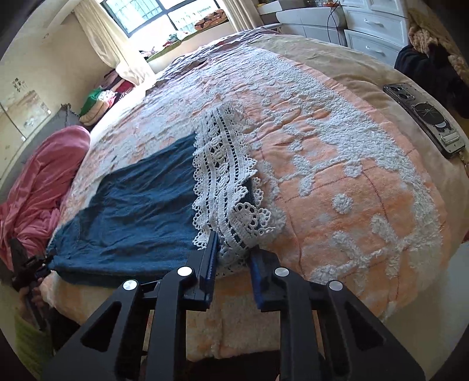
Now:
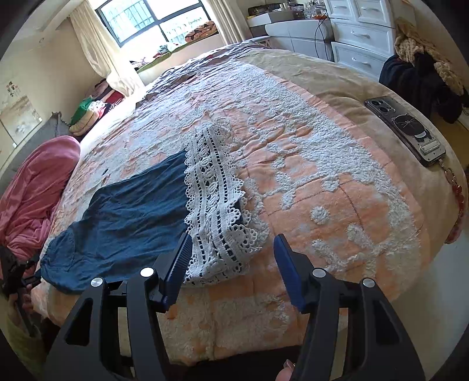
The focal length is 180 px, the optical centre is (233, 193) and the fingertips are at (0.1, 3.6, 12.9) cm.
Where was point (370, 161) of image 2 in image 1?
[394, 147]
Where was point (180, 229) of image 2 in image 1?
[187, 215]
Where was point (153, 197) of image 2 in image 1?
[161, 182]
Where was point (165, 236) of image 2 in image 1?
[173, 223]
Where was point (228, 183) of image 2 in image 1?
[239, 163]
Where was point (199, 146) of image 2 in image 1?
[209, 127]
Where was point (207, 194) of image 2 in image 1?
[216, 176]
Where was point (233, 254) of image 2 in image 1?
[241, 239]
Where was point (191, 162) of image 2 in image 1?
[200, 144]
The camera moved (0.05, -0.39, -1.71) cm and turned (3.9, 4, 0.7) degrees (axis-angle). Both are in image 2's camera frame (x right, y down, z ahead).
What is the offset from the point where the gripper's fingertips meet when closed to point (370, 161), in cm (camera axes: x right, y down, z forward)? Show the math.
Same point in image 1: (394, 147)
Lens distortion: too large to triangulate
Depth by eye ≈ 14.8 cm
Right of the camera ≈ 14.6 cm
Down from the camera ≈ -3.4 cm
Offset = (right, down, depth) - fingertips = (14.6, -3.4, 14.8) - (0.1, 3.6, 12.9) = (14.5, -7.0, 1.9) cm
If I closed now, would that point be between the fingertips? no
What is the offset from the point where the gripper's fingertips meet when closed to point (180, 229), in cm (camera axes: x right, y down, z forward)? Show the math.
Same point in image 1: (187, 215)
Lens distortion: small
Corrected for the turn = (187, 215) rotated by (-3.9, -4, -0.7) degrees = (173, 229)
Disparity in x = 173 - 180 = -7 px, too small to triangulate
Depth by eye ≈ 18.3 cm
Right of the camera ≈ -5.6 cm
Down from the camera ≈ 3.8 cm
Offset = (right, down, depth) - fingertips = (-5.6, 3.8, 18.3) - (0.1, 3.6, 12.9) = (-5.7, 0.2, 5.4) cm
If I closed now, would that point be between the fingertips? no
